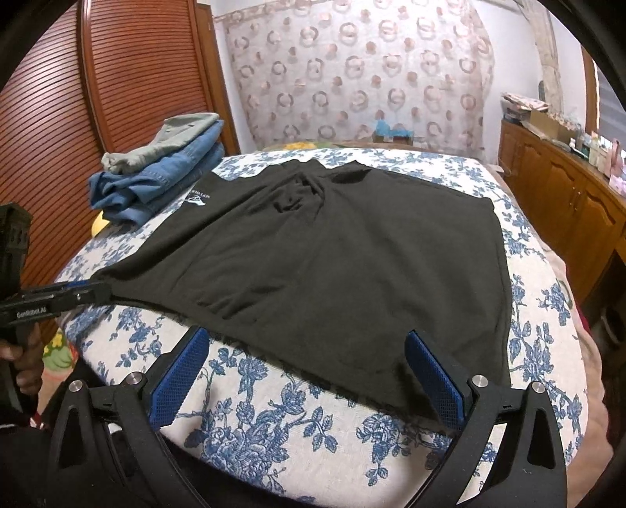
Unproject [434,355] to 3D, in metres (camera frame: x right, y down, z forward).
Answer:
(0.051, 0.039, 0.081)

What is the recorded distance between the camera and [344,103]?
171.6 cm

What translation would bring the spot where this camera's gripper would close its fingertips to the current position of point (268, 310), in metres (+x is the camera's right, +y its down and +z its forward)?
(-0.027, -0.001, 0.032)

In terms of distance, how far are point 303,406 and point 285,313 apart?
0.063m

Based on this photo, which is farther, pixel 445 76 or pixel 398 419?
pixel 445 76

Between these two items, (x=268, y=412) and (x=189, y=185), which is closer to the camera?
(x=268, y=412)

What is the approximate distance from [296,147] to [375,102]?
94.7 cm

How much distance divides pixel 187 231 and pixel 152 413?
22.0 centimetres

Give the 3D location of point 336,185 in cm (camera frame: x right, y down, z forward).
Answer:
(3.6, -9.0, 28.3)

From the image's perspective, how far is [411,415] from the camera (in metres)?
0.099

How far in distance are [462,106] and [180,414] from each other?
2.237m

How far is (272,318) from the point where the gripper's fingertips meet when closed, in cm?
3.6

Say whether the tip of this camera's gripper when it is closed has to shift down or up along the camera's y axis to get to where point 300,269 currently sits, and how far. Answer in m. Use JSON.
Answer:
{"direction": "up", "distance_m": 0.029}

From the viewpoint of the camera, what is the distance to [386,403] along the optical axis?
0.334 feet

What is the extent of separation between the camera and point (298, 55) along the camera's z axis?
149.6 cm

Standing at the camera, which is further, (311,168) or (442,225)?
(311,168)

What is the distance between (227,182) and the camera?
0.355 meters

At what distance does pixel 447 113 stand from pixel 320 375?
213.5 cm

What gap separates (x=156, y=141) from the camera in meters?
0.394

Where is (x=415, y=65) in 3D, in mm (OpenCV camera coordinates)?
(859, -1524, 1291)

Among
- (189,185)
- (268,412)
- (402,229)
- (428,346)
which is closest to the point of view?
(428,346)

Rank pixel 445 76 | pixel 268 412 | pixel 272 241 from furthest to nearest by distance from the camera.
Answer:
pixel 445 76 > pixel 272 241 > pixel 268 412

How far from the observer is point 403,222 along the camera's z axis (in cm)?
20.6

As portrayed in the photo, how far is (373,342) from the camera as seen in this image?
13.1cm

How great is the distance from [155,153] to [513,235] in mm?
502

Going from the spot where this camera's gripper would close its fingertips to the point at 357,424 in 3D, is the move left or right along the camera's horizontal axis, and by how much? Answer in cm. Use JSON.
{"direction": "right", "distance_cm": 2.5}

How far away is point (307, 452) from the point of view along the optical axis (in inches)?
3.66
